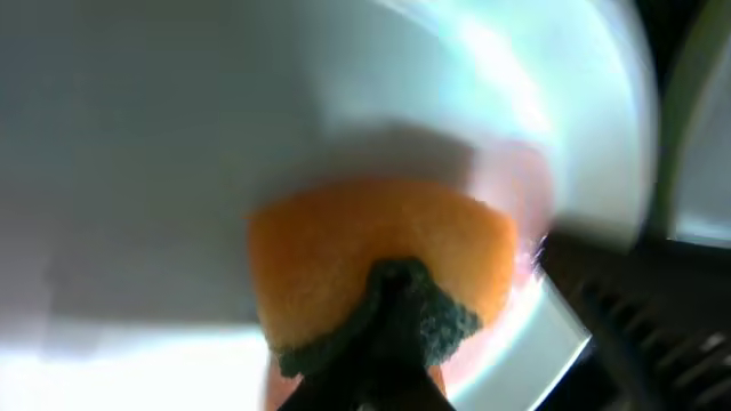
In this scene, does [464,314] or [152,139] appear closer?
[152,139]

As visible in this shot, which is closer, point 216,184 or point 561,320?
point 216,184

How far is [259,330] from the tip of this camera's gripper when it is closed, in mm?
27

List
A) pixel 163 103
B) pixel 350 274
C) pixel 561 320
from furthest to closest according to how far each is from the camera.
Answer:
pixel 561 320
pixel 350 274
pixel 163 103

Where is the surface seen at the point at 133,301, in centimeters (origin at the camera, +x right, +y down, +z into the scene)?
(-5.5, 2.2, 8.5)

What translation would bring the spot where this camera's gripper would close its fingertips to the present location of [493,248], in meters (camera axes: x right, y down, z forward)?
(0.035, -0.022, 0.005)

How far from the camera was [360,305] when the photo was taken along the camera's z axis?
8.6 centimetres

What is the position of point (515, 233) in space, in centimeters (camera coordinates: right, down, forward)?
(4.2, 0.8, 10.6)

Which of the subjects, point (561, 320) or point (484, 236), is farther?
point (561, 320)

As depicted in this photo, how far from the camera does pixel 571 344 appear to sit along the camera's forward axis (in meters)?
0.143

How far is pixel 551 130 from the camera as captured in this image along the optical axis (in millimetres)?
98

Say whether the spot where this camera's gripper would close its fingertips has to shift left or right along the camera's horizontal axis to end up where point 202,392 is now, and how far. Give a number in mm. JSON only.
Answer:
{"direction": "left", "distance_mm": 43}

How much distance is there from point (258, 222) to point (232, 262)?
12 mm

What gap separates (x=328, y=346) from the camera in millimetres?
77

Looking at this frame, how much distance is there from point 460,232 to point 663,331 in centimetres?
6.0

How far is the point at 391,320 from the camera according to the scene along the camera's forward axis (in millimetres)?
83

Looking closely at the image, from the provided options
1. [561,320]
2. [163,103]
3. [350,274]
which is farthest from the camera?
[561,320]

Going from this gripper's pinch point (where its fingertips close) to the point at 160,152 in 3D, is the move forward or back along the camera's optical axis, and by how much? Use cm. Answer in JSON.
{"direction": "back", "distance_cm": 2.3}

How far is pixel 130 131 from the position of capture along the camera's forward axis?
6.7 centimetres

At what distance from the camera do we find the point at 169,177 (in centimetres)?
7.6

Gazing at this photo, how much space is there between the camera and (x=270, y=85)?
71mm

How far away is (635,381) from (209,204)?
0.116 meters

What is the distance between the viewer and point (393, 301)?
84 millimetres

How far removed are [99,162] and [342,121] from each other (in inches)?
1.86

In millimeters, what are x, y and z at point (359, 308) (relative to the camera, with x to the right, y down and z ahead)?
(-2, 24, 86)

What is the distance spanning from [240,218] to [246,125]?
22mm
